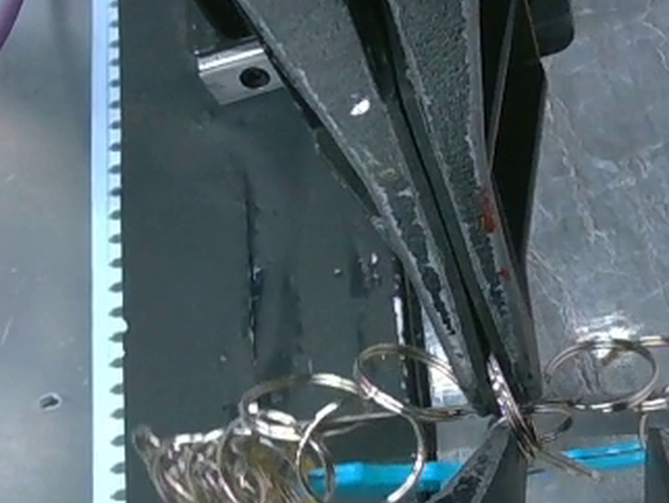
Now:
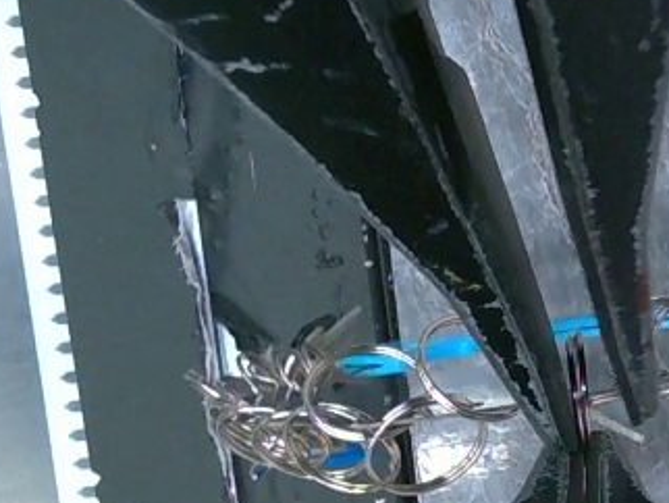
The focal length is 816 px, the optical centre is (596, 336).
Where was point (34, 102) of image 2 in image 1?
[123, 327]
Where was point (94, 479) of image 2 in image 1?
out of view
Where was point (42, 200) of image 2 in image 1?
[119, 412]
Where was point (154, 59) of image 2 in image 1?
[231, 283]
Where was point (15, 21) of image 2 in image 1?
[117, 262]
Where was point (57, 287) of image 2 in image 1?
[121, 492]
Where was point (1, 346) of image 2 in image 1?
out of view
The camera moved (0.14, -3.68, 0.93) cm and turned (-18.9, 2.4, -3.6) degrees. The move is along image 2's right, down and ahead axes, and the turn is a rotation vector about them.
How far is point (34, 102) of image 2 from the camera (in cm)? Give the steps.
Match in image 1: (123, 327)
Lens distortion: too large to triangulate
Estimated depth ≈ 29.3 cm
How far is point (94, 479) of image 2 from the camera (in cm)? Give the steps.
Match in image 1: out of view, so can't triangulate
Estimated depth ≈ 30.2 cm
